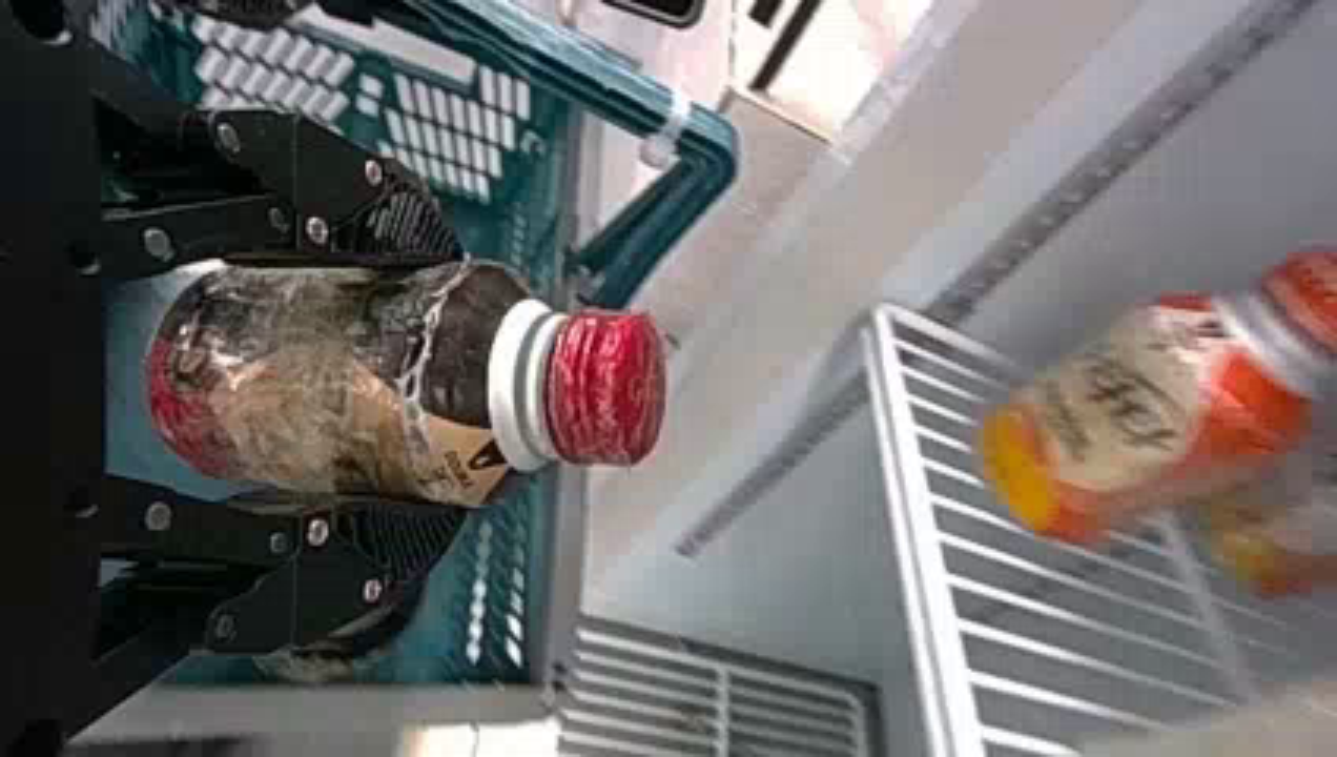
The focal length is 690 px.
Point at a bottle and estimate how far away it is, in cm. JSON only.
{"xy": [351, 383], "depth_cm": 16.0}
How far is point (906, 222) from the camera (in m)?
0.309
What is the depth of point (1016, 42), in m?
0.251
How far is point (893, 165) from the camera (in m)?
0.290
